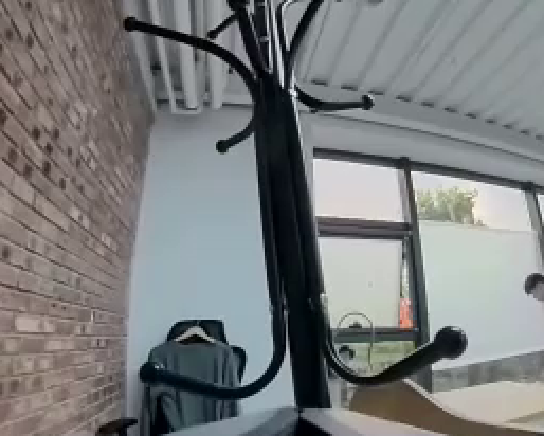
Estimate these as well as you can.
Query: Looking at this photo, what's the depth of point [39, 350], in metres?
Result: I'd say 0.828 metres.
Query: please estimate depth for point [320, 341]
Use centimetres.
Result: 25.3 centimetres.
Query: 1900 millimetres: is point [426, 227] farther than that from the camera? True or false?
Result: True.
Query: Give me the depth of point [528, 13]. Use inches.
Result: The depth is 62.6 inches.
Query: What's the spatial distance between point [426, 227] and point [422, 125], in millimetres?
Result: 877 millimetres
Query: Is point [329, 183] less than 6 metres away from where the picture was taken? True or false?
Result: True.
